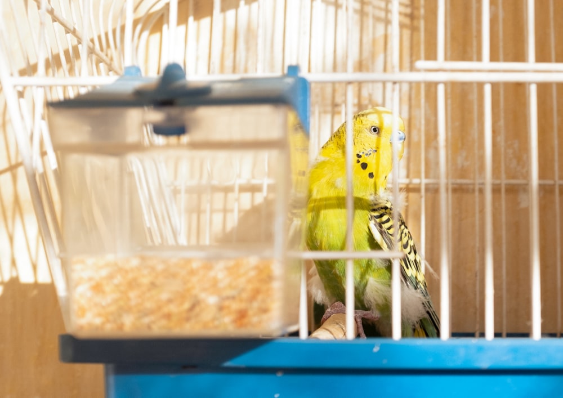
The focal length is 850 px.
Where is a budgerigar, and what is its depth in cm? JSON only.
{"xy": [366, 227], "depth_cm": 42.8}
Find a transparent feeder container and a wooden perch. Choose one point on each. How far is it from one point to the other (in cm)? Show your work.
Transparent feeder container: at (182, 209), depth ≈ 29.1 cm
Wooden perch: at (333, 329), depth ≈ 37.4 cm
Gap in the image plane ≈ 7.9 cm
Depth gap = 37.4 - 29.1 = 8.3 cm
Distance = √(gap in the image plane² + depth gap²) = √(7.9² + 8.3²) = 11.5 cm
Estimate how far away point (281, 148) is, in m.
0.275
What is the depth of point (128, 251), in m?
0.283
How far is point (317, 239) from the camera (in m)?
0.432
